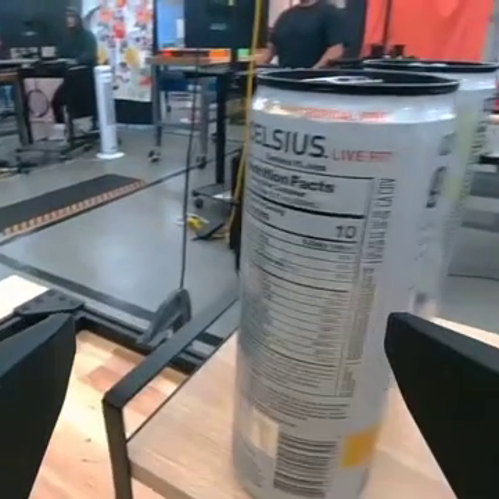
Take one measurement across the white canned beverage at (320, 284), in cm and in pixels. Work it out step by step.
True span ≈ 4.9 cm
Endpoints: (242, 277), (409, 292)
Span in the image = √((409 - 242)² + (292 - 277)²) = 168 px
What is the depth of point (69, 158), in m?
4.562
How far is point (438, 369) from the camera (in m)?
0.088
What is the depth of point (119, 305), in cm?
210.2
